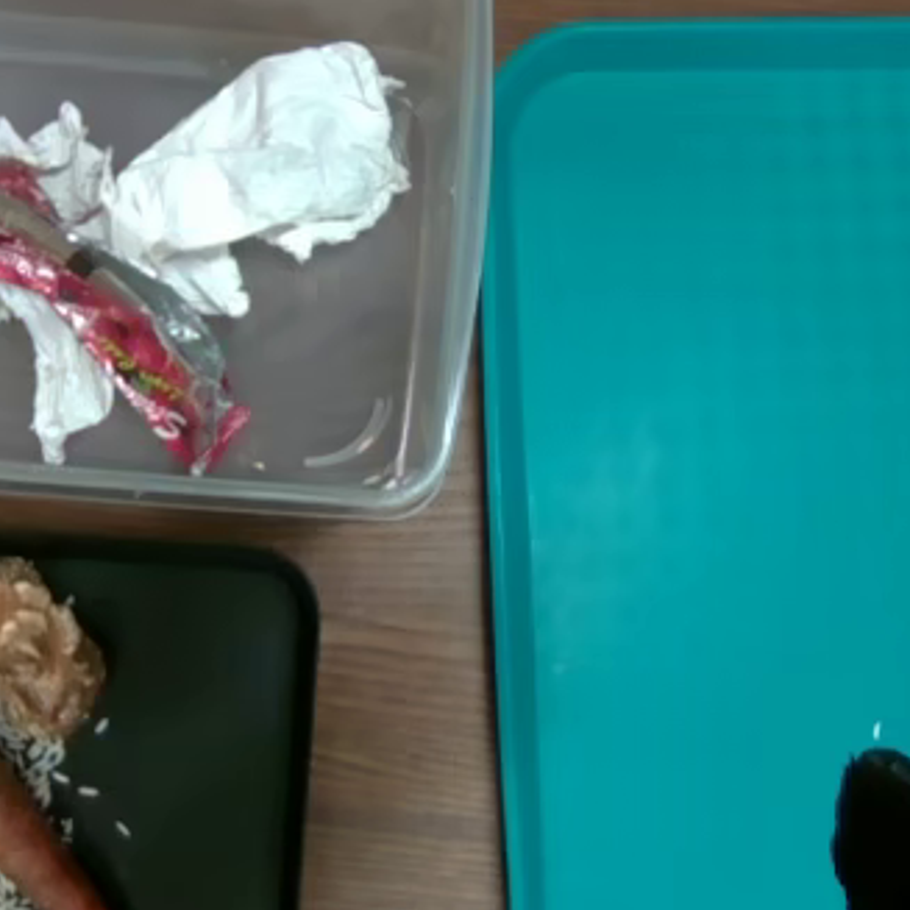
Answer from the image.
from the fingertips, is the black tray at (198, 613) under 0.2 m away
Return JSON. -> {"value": false}
